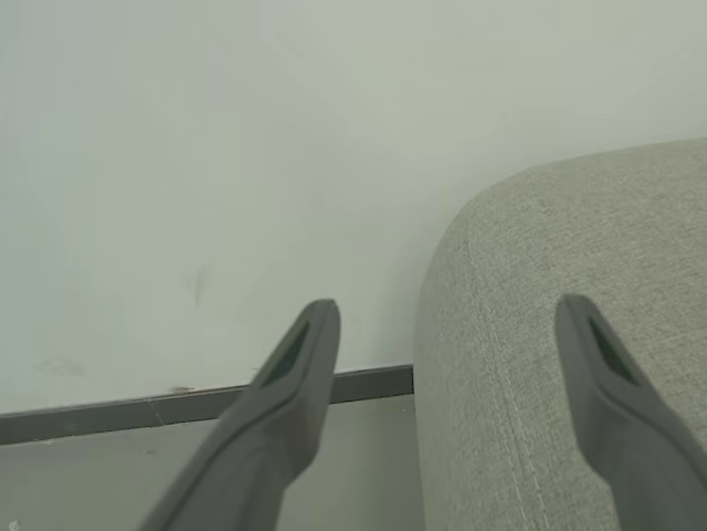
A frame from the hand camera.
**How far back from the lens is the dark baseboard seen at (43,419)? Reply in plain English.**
The distance between the lens and the dark baseboard seen at (43,419) is 642 millimetres.

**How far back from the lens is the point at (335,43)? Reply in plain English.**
The distance between the lens and the point at (335,43) is 389 millimetres.

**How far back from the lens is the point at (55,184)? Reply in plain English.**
The distance between the lens and the point at (55,184) is 461 millimetres.

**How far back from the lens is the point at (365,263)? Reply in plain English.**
The distance between the lens and the point at (365,263) is 511 millimetres.

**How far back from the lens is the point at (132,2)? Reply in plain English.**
The distance between the lens and the point at (132,2) is 376 millimetres.

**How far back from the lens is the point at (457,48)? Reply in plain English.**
The distance between the lens and the point at (457,48) is 389 millimetres.

